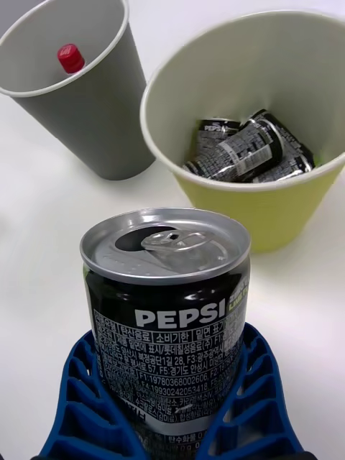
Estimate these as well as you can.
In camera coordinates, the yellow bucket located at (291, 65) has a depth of 30.4 cm.
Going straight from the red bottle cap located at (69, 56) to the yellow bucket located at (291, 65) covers 27.7 cm.
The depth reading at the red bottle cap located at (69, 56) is 36.8 cm.
